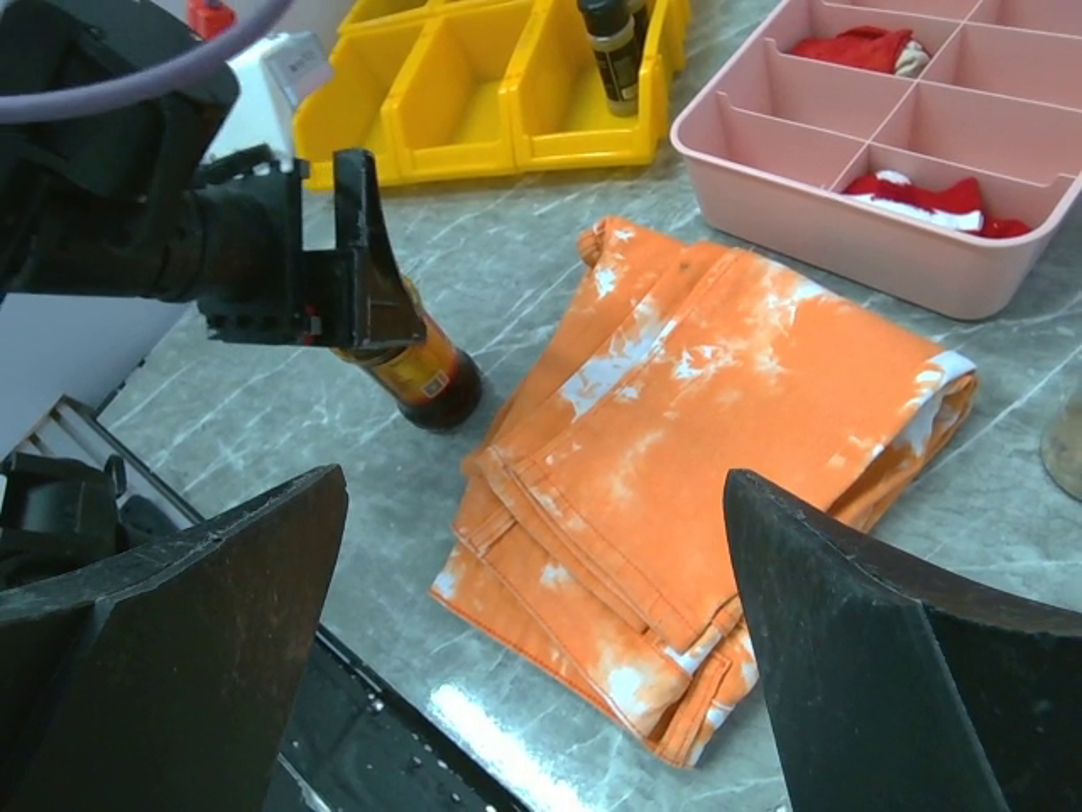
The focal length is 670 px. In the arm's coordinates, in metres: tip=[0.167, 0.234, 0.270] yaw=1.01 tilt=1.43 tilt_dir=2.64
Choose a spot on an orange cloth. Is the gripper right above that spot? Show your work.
Orange cloth: pixel (697, 362)
Spot straight below the gripper: (703, 661)
Gap right in the picture: about 0.014 m
Gap up in the picture: about 0.179 m
Picture right, in the arm's axes = (cos(yaw), sin(yaw)) = (cos(1.01), sin(1.01)) = (0.532, 0.847)
Picture up, in the arm's axes = (-sin(yaw), cos(yaw)) = (-0.847, 0.532)
Move = gap right * picture right + gap up * picture up = 0.014 * (0.532, 0.847) + 0.179 * (-0.847, 0.532) = (-0.144, 0.107) m
Target = tip + move = (0.167, 0.234) + (-0.144, 0.107) = (0.023, 0.341) m
Length of the move = sqrt((-0.144)^2 + 0.107^2) = 0.179 m
Lined up (within 0.02 m)? 0.179 >= 0.02, so no
